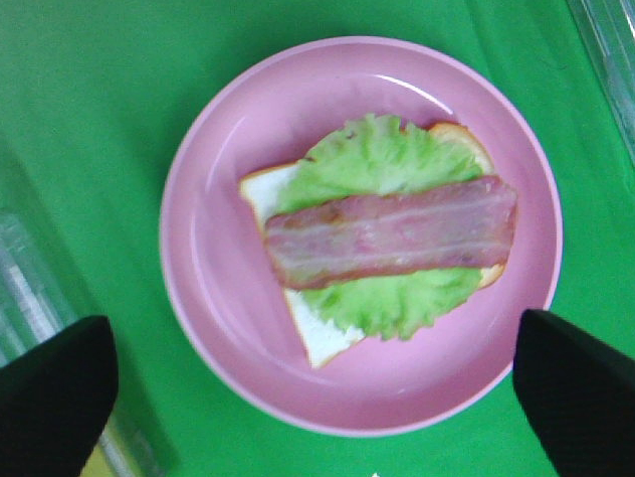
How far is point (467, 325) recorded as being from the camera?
288 millimetres

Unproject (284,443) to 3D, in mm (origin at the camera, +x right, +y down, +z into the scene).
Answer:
(-19, 119, 296)

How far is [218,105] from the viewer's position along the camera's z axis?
23.5 cm

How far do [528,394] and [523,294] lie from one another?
0.563 ft

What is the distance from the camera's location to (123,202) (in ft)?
0.870

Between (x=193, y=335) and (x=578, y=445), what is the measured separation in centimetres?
18.6

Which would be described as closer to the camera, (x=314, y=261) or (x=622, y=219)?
(x=314, y=261)

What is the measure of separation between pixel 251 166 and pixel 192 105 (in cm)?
4.5

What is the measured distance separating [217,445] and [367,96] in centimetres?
21.4

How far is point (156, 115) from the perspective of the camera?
26.0 cm

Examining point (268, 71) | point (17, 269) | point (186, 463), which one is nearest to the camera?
point (268, 71)

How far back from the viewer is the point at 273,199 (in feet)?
0.809

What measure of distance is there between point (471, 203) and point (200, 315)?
0.151 metres

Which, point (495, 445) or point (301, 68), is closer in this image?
point (301, 68)

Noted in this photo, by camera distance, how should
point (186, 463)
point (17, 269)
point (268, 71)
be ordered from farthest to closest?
point (186, 463), point (17, 269), point (268, 71)

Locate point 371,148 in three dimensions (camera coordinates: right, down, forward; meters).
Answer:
(0.027, -0.046, 0.250)

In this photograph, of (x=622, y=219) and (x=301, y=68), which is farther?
(x=622, y=219)

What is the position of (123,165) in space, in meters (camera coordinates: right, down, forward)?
(-0.103, -0.039, 0.262)

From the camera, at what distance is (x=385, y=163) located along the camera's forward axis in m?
0.252

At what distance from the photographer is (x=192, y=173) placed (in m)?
0.249

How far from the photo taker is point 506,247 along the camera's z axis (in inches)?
10.35

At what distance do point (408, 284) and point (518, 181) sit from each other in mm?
83

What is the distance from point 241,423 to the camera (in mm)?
291
